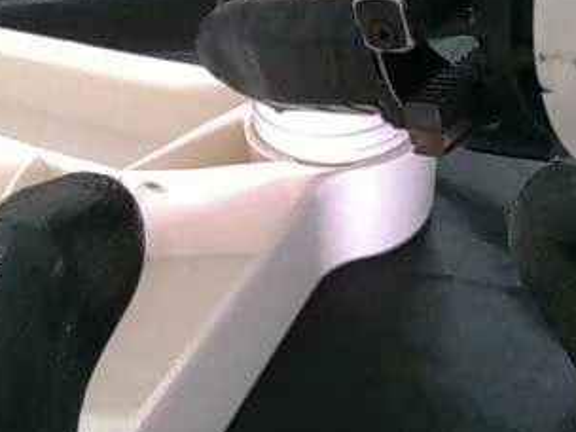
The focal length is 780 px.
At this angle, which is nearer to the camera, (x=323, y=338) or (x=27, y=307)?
(x=27, y=307)

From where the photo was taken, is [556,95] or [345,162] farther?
[345,162]

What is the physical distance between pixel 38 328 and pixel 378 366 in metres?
0.15

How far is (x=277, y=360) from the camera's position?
211mm

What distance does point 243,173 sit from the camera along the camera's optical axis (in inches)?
8.52

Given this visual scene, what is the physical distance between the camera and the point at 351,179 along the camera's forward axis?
216 mm

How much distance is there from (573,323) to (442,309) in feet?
0.42

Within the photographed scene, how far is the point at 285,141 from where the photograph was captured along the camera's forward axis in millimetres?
215

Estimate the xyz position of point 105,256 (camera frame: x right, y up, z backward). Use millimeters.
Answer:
(-21, -5, -88)

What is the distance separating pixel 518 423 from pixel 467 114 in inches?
3.26

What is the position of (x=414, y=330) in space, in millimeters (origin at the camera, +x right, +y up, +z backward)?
(34, -31, -213)

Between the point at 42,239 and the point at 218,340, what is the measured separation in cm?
11.1

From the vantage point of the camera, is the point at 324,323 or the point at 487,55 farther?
the point at 324,323

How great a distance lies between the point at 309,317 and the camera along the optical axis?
0.22 m

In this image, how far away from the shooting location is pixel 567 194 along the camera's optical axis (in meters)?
0.09

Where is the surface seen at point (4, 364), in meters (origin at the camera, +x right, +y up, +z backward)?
(-0.023, -0.012, -0.063)

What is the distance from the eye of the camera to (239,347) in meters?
0.19

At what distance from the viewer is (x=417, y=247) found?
23.6 centimetres

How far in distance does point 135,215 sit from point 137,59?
0.18 metres

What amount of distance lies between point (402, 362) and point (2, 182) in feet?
0.43

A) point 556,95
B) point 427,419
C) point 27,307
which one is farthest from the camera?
point 427,419

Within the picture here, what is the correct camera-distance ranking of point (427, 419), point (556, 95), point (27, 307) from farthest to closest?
point (427, 419) > point (556, 95) > point (27, 307)

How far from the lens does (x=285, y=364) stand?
210mm
